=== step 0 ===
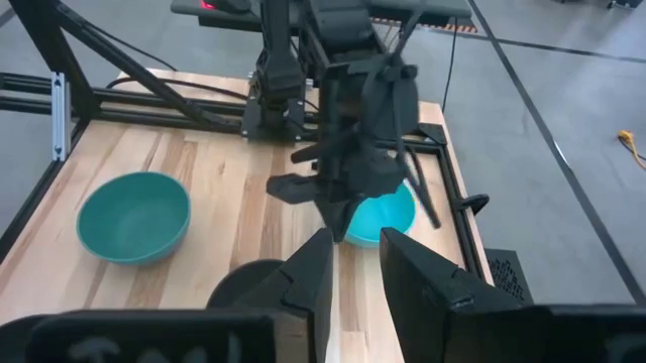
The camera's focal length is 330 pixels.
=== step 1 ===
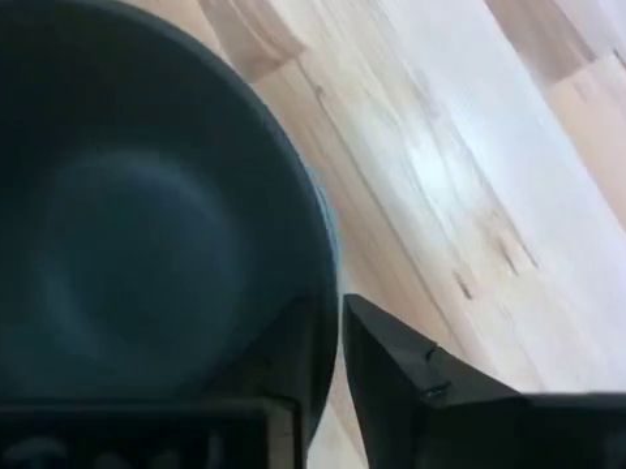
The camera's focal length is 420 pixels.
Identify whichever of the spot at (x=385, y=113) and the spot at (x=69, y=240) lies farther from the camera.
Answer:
the spot at (x=385, y=113)
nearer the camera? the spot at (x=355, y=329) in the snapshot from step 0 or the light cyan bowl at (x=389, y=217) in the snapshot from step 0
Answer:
the spot at (x=355, y=329) in the snapshot from step 0
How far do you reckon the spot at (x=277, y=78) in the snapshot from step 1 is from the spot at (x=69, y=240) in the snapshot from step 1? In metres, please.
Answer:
0.15 metres
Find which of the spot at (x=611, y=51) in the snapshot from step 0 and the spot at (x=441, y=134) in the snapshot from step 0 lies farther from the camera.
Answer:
the spot at (x=611, y=51) in the snapshot from step 0
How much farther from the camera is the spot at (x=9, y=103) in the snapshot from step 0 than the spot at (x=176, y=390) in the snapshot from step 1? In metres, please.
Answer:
0.48 metres
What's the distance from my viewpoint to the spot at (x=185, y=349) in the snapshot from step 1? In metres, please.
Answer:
0.14 metres
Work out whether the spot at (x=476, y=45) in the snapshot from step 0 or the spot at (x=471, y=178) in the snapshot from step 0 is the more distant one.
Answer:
the spot at (x=476, y=45) in the snapshot from step 0
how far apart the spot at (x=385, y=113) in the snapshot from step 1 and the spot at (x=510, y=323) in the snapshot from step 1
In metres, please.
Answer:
0.13 metres
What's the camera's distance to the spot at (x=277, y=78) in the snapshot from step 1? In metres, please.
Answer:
0.24 metres
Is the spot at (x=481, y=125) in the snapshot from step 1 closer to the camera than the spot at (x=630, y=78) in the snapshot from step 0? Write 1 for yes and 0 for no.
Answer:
1
